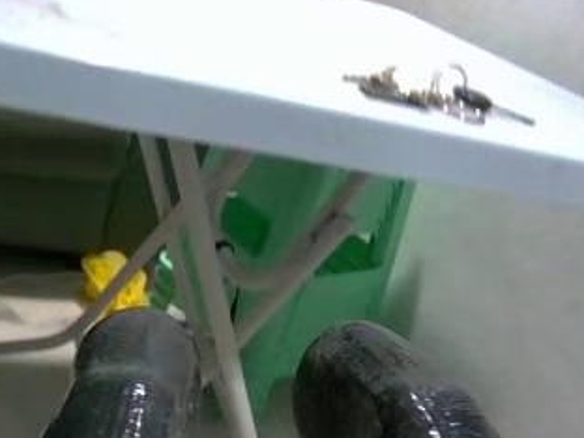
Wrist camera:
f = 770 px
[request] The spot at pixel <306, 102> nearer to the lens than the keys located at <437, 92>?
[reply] yes
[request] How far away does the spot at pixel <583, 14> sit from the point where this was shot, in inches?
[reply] Roughly 46 inches.
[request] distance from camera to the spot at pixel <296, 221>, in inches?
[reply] 41 inches from the camera.
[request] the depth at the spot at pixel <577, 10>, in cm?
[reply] 119 centimeters.
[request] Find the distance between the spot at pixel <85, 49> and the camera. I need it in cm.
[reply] It's about 50 centimeters away.
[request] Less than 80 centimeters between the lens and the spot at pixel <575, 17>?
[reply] no
